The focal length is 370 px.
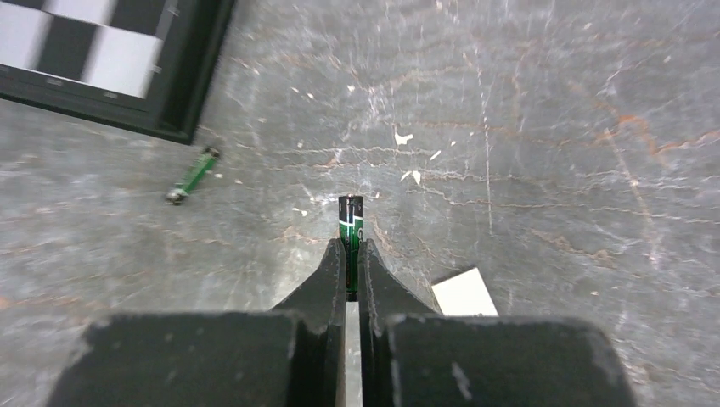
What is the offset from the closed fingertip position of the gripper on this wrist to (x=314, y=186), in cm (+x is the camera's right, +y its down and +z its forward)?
(-2.5, -2.8, 7.9)

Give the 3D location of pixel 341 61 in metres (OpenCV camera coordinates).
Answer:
(-0.011, -0.092, 0.235)

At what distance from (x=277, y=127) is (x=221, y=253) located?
0.09 meters

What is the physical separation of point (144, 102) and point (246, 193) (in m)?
0.07

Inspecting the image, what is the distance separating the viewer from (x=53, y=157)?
24.3 centimetres

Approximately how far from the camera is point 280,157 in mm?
231

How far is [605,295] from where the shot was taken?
0.21 m

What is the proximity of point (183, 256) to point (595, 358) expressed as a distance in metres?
0.24

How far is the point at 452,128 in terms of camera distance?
225 millimetres

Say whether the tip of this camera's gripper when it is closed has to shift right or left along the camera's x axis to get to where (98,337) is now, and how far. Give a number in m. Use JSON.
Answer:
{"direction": "left", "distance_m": 0.022}

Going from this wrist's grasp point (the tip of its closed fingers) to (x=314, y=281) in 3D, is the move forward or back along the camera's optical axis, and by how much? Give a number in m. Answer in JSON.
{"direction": "back", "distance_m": 0.051}

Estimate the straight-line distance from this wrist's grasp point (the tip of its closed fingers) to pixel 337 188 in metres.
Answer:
0.08

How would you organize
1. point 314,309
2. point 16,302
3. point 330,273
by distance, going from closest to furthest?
point 314,309 < point 330,273 < point 16,302

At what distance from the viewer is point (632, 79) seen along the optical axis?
221mm

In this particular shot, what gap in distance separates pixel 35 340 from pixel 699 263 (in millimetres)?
403

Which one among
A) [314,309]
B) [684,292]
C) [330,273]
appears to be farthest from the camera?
[684,292]

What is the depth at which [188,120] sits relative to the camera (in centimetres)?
23.1

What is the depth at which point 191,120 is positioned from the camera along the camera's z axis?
0.23m

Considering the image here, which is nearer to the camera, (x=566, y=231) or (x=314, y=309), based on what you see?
(x=314, y=309)

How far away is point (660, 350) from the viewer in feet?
0.67

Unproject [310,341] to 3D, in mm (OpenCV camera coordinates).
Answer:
(-5, 15, 41)

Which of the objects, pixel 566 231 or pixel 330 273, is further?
pixel 566 231

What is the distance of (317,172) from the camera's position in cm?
22.9

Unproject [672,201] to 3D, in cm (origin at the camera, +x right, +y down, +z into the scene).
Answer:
(18.3, -0.2, 21.2)

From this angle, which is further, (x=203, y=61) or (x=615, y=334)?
(x=203, y=61)

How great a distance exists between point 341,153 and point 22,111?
221 mm

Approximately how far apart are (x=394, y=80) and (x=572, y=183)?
12.5 centimetres
